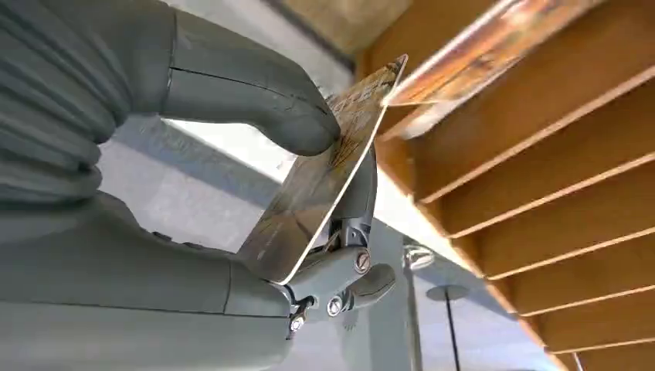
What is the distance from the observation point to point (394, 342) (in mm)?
1183

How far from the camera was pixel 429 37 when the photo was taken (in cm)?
13.2

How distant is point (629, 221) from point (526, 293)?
0.056 m

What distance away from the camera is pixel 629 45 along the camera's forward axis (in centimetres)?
9.6

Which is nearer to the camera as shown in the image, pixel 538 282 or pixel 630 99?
pixel 630 99

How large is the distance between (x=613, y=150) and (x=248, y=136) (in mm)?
160

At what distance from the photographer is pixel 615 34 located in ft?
0.330

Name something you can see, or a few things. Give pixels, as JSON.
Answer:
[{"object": "patterned card", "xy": [320, 182]}]

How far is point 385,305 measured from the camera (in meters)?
1.243

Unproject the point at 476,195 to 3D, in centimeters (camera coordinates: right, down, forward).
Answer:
(6.3, 0.3, 14.2)

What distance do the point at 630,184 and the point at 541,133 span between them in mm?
46

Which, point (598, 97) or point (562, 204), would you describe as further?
point (562, 204)

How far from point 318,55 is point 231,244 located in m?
1.770

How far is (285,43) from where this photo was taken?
0.147m

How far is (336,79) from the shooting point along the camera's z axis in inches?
6.27

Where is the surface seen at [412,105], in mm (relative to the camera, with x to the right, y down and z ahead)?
(31, -30, 123)

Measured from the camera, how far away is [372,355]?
1.102m
